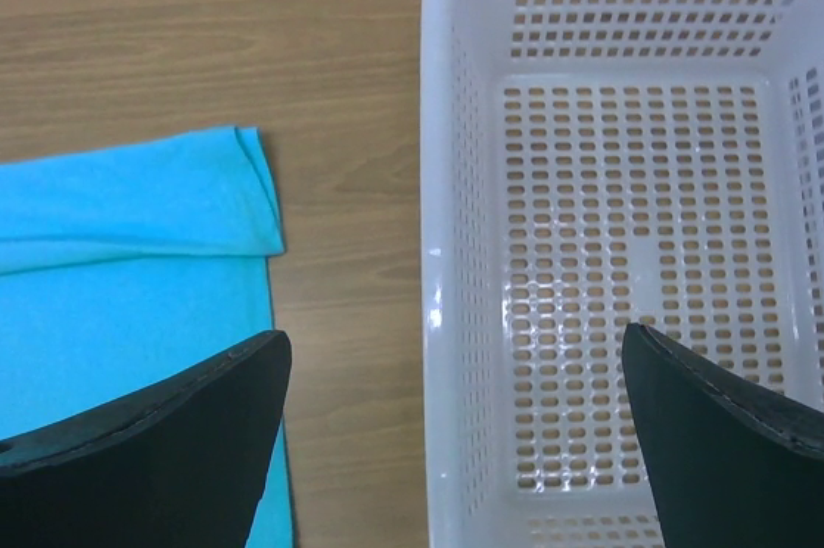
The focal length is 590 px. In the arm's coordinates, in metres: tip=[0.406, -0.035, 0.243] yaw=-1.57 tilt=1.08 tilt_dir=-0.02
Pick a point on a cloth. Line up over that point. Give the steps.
Cloth: at (136, 246)
Going straight down, the gripper lands at: (456, 360)
Offset right in the image ~ -0.198 m
Offset up in the image ~ 0.076 m
Image right, in the arm's axes = (cos(yaw), sin(yaw)) = (cos(-1.57), sin(-1.57)) = (0.001, -1.000)
Image up, in the arm's axes = (-sin(yaw), cos(yaw)) = (1.000, 0.001)
Move = offset right * image right + offset up * image up = -0.198 * (0.001, -1.000) + 0.076 * (1.000, 0.001) = (0.076, 0.198) m
New position = tip + move = (0.406, -0.035) + (0.076, 0.198) = (0.482, 0.163) m
Length of the move = sqrt(0.076**2 + 0.198**2) = 0.212 m
Lined up before moving (within 0.02 m)? 0.212 >= 0.02, so no
